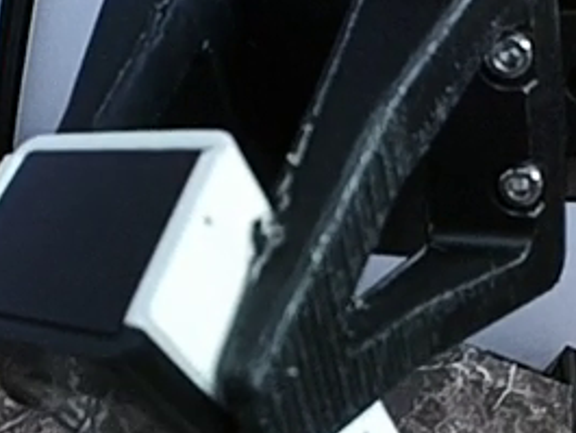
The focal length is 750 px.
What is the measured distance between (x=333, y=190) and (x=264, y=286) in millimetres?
12

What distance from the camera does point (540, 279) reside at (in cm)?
11.5

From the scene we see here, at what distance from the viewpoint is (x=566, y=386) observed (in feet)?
2.34

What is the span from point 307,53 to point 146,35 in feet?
0.10

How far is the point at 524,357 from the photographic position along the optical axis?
0.81 m

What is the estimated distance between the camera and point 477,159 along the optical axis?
0.358ft

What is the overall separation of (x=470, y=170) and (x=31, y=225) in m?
0.07

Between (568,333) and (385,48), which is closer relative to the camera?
(385,48)

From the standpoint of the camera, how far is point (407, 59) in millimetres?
81

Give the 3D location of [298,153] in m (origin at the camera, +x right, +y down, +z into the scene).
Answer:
(0.001, -0.007, 0.079)

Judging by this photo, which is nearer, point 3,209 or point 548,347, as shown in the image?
point 3,209

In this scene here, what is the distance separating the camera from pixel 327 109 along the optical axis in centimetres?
8.1

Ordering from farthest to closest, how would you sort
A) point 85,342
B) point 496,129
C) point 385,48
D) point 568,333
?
point 568,333 → point 496,129 → point 385,48 → point 85,342

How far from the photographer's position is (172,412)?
65 millimetres

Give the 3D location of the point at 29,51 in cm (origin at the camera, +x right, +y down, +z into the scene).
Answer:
(-31.8, -20.4, 86.7)

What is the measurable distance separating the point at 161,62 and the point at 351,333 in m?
0.05

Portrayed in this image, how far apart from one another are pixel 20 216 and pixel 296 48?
0.07m

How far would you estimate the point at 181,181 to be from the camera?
67 mm

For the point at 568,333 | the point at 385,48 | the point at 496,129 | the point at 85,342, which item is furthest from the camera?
the point at 568,333

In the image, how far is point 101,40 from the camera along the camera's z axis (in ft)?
0.36

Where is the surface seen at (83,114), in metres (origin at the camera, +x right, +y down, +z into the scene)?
(-0.028, -0.014, 0.100)

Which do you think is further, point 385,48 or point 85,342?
point 385,48

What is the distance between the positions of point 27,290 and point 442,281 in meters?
0.06
